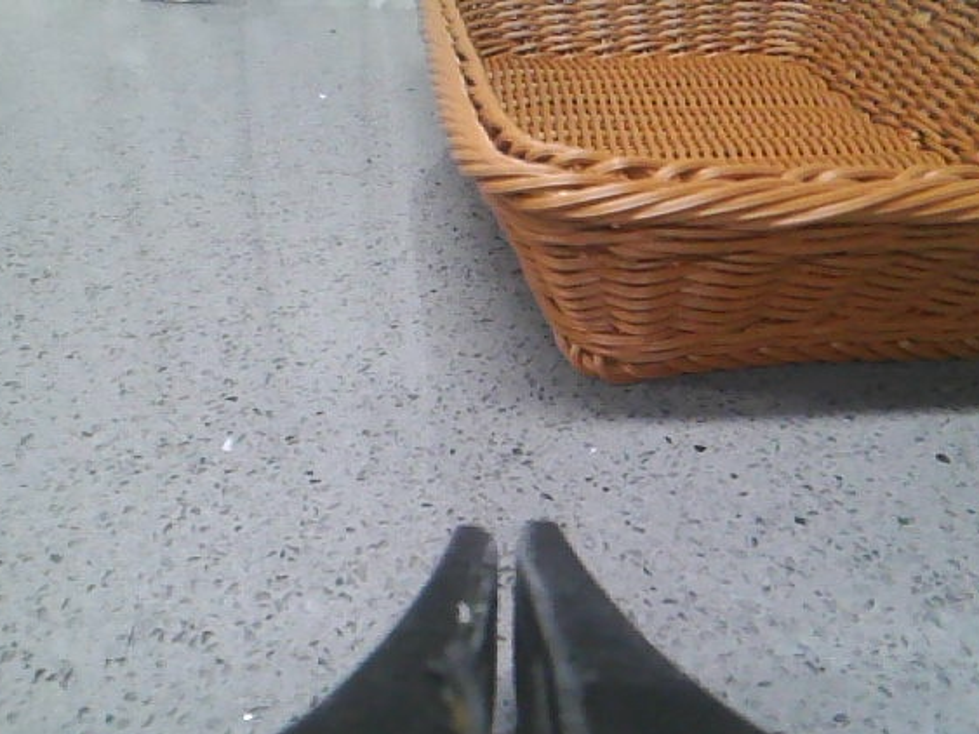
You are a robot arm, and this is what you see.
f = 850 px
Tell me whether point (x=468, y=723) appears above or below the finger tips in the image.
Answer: Below.
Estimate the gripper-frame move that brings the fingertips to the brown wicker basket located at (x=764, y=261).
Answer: 5.9 cm right; 3.0 cm up; 8.9 cm forward.
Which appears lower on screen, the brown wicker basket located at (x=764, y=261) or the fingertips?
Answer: The fingertips.
